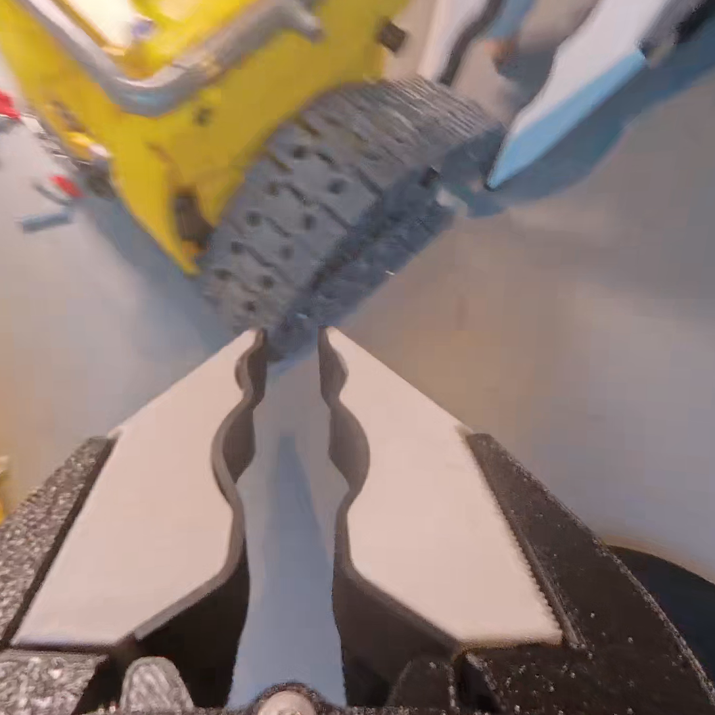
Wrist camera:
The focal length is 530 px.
- Camera distance of the track located at (327, 222)? [m] Number only.
= 0.170
- Determine whether the spot at (172, 512) is positioned at a distance of less than 0.11 m from the camera. (Y/N)
= Y.
- I'd like to know the distance between the spot at (198, 503) and the spot at (381, 670). [m] Number only.
= 0.036
- What distance is the spot at (81, 62) from the camera at? [m] Number only.
= 0.126
- What's the range from the camera to the spot at (381, 670)? [m] Number only.
= 0.074
- Taking the spot at (198, 503) as the closer one, how much farther is the spot at (359, 89)? [m] Number only.
= 0.101
- If I'm looking through this camera, how far away is the spot at (192, 469)? [m] Number only.
= 0.085
- What's the depth to the spot at (434, 397)? [m] Number only.
= 0.223
